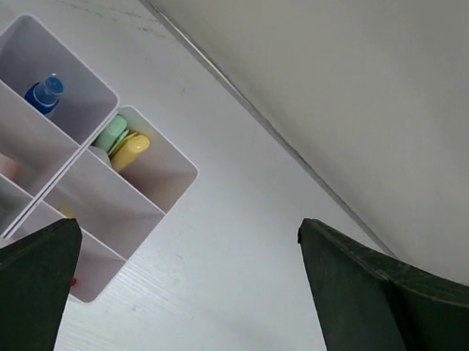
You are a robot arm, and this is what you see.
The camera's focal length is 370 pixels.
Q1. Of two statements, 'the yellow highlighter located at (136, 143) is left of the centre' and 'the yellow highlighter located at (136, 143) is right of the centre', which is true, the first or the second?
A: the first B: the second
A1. A

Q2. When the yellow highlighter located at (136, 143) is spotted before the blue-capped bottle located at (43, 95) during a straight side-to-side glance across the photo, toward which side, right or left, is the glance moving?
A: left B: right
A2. A

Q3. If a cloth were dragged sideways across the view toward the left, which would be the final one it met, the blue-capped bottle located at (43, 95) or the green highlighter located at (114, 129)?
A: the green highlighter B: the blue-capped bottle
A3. B

